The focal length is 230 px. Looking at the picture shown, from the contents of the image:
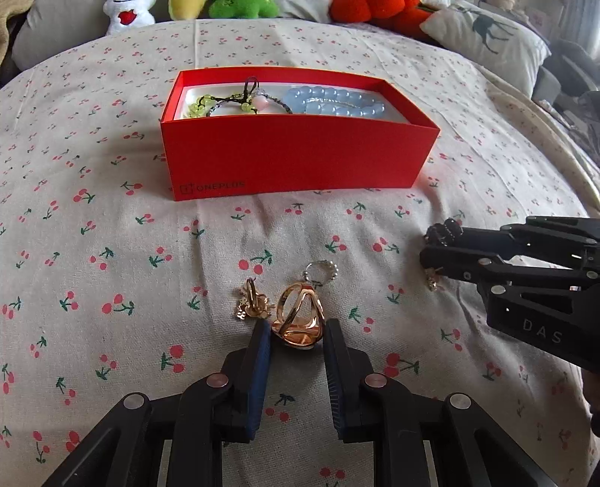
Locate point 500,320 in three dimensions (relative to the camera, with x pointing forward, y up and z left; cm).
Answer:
(9.3, -2.9, -8.6)

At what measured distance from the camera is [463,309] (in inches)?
5.50

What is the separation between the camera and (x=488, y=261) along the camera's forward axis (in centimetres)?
12.0

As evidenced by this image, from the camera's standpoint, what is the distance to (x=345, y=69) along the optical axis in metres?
0.34

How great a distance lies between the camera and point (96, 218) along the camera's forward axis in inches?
5.31

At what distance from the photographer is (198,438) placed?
2.09 inches

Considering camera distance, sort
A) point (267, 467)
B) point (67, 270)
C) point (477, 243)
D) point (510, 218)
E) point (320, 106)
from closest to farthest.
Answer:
point (267, 467)
point (67, 270)
point (477, 243)
point (320, 106)
point (510, 218)

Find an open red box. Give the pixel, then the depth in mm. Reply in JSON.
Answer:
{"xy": [300, 157], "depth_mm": 159}

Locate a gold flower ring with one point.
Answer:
(253, 303)

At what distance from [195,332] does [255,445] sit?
57 mm

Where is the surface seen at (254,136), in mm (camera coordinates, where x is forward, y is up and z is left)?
(139, 63, 25)

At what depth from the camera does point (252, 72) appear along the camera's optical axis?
0.18 m

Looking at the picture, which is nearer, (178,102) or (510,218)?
(178,102)

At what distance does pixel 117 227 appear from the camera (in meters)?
0.14

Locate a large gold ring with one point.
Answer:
(300, 332)

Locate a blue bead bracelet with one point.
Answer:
(334,101)

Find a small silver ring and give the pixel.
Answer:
(320, 272)

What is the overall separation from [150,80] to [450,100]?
44.1 cm

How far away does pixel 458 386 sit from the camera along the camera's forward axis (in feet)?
0.36

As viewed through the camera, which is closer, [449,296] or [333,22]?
[449,296]

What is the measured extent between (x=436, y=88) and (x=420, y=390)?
47.6 centimetres

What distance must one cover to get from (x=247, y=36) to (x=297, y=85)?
0.795 ft
